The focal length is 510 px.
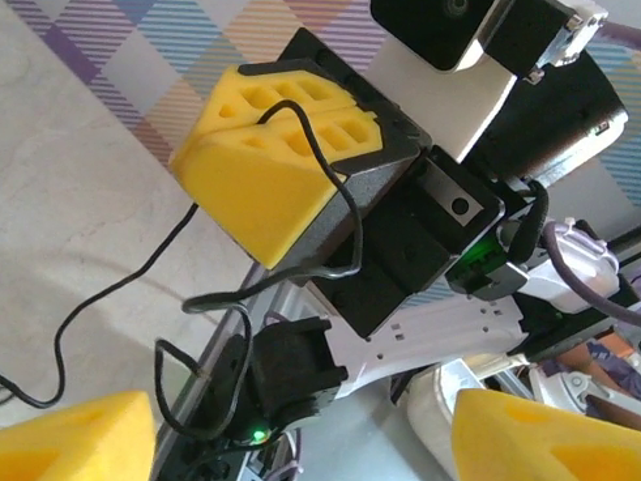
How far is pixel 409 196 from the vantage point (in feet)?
0.603

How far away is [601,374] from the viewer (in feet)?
4.441

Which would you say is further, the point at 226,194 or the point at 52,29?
the point at 52,29

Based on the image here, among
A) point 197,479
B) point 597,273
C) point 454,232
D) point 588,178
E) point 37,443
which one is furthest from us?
point 588,178

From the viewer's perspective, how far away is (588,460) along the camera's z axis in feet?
0.247

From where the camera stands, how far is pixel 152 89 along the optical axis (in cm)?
71.2

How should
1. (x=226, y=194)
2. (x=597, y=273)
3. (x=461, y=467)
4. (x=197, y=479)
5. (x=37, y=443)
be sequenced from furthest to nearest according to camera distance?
(x=197, y=479)
(x=597, y=273)
(x=226, y=194)
(x=461, y=467)
(x=37, y=443)

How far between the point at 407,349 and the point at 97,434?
0.413 meters

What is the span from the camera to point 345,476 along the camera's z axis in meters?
0.627

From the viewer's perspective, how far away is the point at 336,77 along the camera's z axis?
184 millimetres

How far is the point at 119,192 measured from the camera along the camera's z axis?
1.930 feet

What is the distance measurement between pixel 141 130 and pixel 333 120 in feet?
2.183

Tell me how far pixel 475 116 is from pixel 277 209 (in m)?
0.090

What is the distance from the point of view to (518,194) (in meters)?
0.269

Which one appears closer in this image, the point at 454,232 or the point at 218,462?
the point at 454,232

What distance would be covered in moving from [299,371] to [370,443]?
318mm

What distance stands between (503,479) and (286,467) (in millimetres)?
521

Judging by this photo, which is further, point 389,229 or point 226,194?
point 389,229

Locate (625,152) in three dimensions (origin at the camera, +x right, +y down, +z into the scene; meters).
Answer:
(0.380, -0.110, 0.647)

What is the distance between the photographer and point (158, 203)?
0.633m

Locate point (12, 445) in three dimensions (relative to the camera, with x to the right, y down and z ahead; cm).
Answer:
(-4.3, 2.9, 7.1)

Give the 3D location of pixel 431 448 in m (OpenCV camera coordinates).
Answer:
(0.167, 0.313, 0.789)

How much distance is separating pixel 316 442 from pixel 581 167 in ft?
1.570
